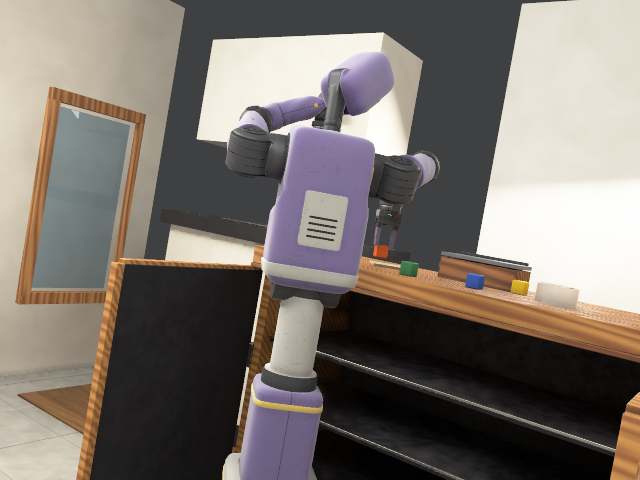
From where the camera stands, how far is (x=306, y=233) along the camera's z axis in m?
1.213

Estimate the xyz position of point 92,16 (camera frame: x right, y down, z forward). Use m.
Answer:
(-1.421, -1.396, 3.793)

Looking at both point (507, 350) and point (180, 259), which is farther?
point (180, 259)

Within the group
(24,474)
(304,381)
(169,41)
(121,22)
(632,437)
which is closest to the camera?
(632,437)

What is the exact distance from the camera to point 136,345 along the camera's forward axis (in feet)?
4.692

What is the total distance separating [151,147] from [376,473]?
3164 millimetres

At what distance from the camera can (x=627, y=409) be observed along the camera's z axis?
77.5 cm

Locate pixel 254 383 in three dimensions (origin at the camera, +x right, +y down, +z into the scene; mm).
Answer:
(-140, 306, 1297)

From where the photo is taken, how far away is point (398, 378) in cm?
151.8

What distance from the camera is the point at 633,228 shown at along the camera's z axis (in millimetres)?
2874

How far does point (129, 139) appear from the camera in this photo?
4.154m

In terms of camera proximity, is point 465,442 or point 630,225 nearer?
point 465,442

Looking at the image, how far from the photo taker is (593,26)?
3.041 meters

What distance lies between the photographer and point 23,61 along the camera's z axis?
349.5 cm

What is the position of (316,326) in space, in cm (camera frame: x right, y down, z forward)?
(-0.7, 18.1, 127.1)

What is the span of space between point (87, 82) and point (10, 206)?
35.91 inches

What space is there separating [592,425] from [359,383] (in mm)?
844

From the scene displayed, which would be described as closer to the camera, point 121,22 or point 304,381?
point 304,381

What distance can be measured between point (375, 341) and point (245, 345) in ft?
1.506

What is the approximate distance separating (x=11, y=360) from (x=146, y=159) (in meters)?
1.575

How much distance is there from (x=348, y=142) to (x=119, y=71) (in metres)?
3.238

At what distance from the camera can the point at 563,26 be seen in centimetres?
312.5

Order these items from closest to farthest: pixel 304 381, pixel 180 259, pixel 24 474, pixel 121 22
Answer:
1. pixel 304 381
2. pixel 24 474
3. pixel 180 259
4. pixel 121 22
